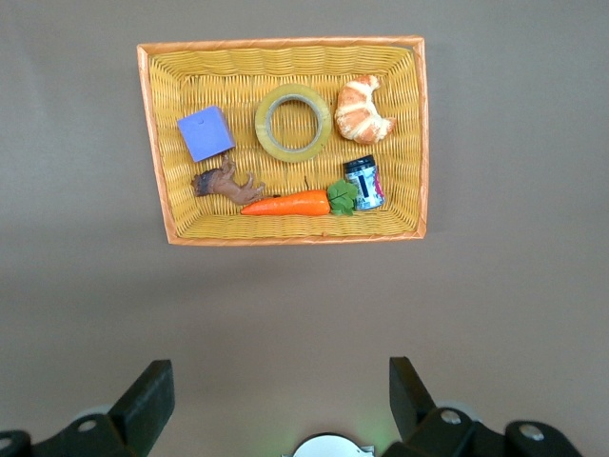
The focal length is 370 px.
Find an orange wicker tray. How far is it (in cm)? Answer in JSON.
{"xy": [185, 76], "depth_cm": 55.2}
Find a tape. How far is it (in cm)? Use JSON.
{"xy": [288, 92], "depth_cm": 53.1}
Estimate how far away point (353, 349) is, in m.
0.66
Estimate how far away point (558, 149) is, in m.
0.59
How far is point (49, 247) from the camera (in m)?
0.62
